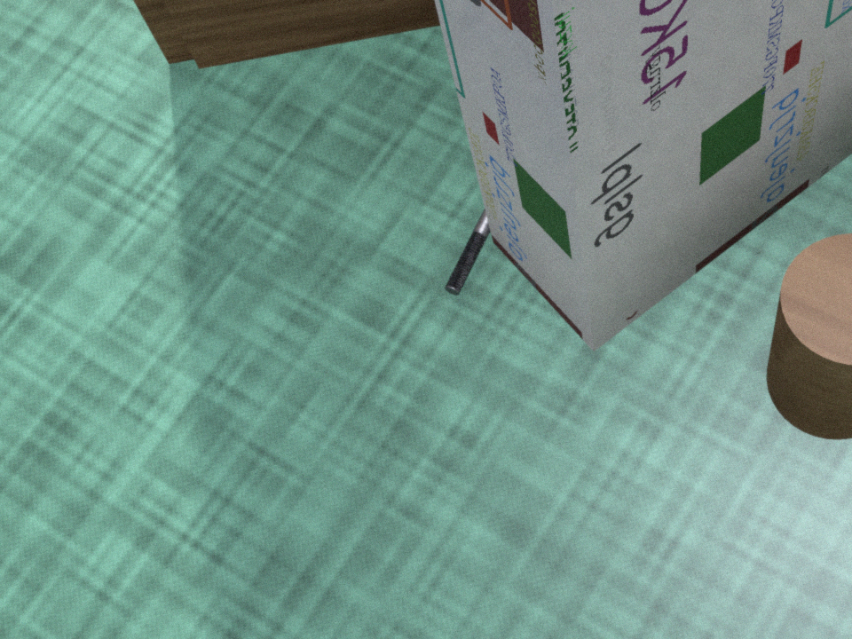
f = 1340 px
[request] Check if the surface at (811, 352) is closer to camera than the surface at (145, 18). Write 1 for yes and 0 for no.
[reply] 1
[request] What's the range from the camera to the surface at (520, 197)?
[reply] 281 millimetres
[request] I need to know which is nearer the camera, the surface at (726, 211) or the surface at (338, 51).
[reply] the surface at (726, 211)
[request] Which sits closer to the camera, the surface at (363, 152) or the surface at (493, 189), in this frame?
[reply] the surface at (493, 189)
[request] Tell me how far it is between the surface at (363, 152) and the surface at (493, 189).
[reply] 62 millimetres
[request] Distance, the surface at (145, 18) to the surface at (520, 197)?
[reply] 129 millimetres
